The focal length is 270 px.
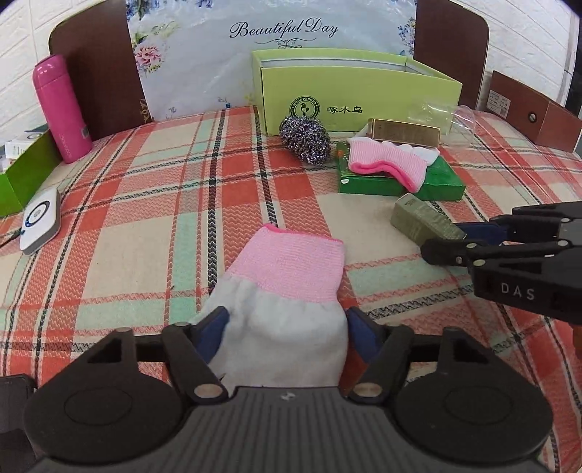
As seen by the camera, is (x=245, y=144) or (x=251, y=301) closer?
(x=251, y=301)

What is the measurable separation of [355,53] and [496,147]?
0.287 meters

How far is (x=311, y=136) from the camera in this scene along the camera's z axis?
0.246 m

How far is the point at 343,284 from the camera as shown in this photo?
6.94 inches

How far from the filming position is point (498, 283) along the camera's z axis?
0.102 m

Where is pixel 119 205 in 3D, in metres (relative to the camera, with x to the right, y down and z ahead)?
(-0.172, -0.041, 0.235)

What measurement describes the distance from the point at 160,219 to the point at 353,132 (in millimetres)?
251

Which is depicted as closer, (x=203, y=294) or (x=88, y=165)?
(x=203, y=294)

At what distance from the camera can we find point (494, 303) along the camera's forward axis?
15.7cm

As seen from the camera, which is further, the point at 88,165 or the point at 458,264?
the point at 88,165

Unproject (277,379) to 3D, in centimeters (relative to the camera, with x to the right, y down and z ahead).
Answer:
(-0.5, 6.7, 12.5)

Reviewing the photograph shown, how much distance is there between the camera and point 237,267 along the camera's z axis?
0.574 ft

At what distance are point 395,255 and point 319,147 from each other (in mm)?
127

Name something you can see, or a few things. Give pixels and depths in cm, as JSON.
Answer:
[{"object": "glove", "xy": [287, 291], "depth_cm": 15.5}, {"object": "plaid tablecloth", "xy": [145, 203], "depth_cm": 23.6}]

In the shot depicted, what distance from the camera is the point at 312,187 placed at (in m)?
0.244

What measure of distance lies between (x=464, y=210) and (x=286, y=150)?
0.653 feet

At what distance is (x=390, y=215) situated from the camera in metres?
0.219

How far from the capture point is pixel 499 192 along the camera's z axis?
25.1 cm
